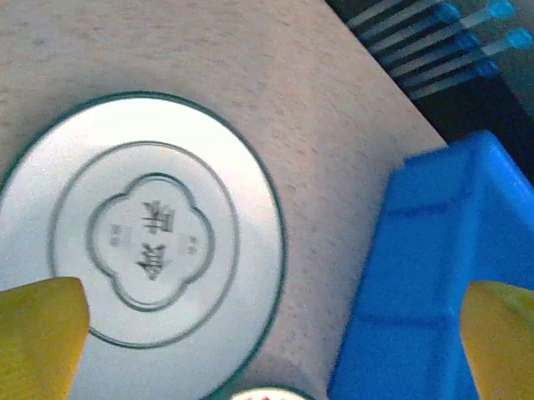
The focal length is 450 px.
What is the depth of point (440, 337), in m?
0.271
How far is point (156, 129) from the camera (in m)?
0.273
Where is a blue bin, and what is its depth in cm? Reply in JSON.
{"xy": [463, 220], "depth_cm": 31.3}
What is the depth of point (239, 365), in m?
0.263
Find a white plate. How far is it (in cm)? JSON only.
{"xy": [141, 198], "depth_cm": 26.7}
